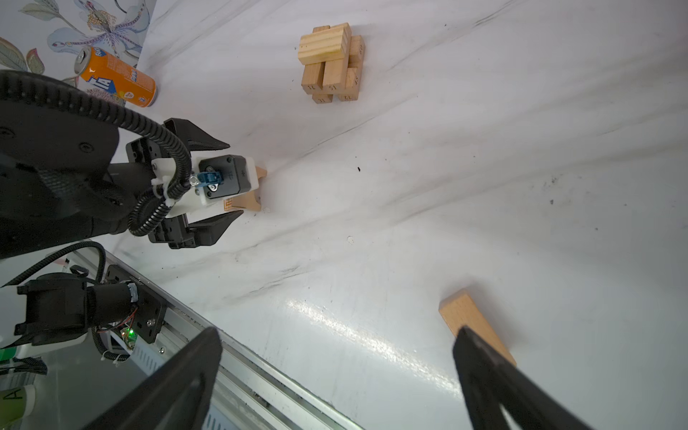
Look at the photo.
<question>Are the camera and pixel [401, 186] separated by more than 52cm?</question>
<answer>no</answer>
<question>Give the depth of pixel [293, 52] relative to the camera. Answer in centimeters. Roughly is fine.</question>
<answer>approximately 38cm</answer>
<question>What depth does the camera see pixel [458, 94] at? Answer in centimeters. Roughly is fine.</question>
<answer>approximately 27cm</answer>
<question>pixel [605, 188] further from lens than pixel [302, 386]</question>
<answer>no</answer>
